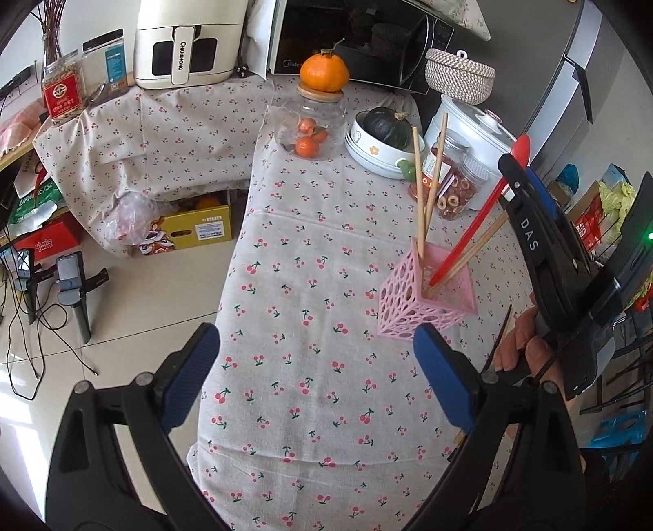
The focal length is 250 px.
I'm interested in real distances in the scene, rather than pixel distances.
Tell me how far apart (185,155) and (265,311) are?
1.346 feet

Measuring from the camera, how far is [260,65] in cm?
40.7

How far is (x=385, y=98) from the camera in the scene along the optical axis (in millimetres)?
574

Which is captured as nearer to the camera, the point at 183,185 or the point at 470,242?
the point at 470,242

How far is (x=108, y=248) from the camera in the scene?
497 millimetres

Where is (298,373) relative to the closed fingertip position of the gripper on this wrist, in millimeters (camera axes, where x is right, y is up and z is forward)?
(-17, -86, 109)

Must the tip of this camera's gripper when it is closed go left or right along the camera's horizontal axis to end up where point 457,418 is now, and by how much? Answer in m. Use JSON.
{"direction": "right", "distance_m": 0.049}

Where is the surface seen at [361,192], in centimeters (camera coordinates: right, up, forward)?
(7.8, 11.1, 41.5)

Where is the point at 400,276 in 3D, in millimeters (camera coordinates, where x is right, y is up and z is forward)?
(91, -21, 260)

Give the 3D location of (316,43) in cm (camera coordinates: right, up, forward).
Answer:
(0.3, 41.8, 36.0)

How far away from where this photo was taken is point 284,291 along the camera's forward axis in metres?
0.29

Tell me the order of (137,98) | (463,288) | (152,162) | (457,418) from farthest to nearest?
(152,162) → (137,98) → (463,288) → (457,418)

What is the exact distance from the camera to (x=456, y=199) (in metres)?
0.39

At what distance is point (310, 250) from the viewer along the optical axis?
327 mm

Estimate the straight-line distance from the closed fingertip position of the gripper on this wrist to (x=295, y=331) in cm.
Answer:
14.5

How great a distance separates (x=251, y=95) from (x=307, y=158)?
20.4 centimetres

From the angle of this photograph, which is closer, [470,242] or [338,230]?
[338,230]

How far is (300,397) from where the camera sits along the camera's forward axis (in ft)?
0.74

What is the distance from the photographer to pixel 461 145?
32.8 centimetres

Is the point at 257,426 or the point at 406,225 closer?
the point at 257,426

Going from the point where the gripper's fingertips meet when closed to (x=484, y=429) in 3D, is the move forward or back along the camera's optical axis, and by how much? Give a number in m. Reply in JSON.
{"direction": "back", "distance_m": 0.085}

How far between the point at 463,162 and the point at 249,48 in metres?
0.49

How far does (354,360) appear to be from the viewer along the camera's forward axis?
0.851 ft

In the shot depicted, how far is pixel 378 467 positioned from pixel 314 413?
0.10 m

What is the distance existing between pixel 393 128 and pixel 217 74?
0.37 m

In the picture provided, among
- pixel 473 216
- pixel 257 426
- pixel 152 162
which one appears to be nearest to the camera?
pixel 257 426

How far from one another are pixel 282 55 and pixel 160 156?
0.32m
